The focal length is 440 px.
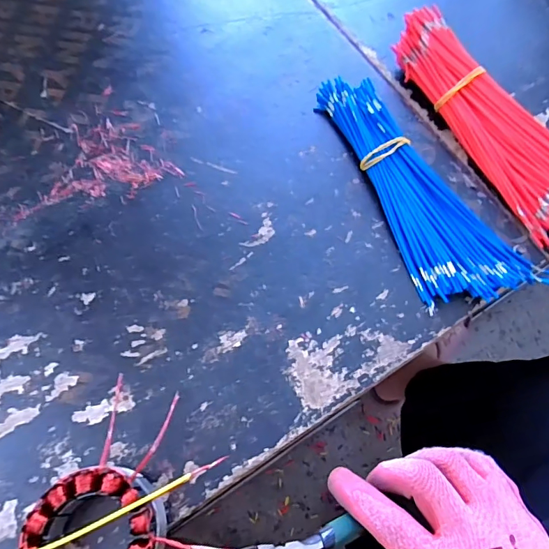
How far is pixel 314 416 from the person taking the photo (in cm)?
33.3

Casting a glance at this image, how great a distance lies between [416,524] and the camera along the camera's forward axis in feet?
0.691

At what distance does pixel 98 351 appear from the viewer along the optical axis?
373mm

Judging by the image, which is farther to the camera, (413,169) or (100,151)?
(100,151)

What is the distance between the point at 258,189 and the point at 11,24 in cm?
33.8

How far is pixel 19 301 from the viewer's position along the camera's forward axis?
39.8cm

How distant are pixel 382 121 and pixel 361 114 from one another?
0.070 ft

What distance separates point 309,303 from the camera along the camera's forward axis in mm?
373

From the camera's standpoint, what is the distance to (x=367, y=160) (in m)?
0.405

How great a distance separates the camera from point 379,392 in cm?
69.1

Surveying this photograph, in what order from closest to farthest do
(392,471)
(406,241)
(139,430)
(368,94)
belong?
(392,471)
(139,430)
(406,241)
(368,94)

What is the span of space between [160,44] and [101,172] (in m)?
0.162

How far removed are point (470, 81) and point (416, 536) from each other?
0.388m

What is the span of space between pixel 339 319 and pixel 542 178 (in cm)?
22.2

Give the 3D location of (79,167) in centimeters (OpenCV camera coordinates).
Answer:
(-18.0, -9.9, 44.7)

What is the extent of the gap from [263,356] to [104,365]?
12.7cm

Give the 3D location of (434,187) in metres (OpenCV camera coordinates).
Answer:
(0.147, -0.078, 0.399)

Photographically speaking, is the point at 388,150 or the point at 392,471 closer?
the point at 392,471

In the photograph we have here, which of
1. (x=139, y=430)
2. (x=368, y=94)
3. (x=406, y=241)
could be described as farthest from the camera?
(x=368, y=94)

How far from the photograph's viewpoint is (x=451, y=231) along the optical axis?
380 mm

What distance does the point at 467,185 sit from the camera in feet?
1.332

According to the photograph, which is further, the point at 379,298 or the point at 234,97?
the point at 234,97

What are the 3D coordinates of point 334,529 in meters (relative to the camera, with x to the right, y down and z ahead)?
(0.031, 0.134, 0.221)
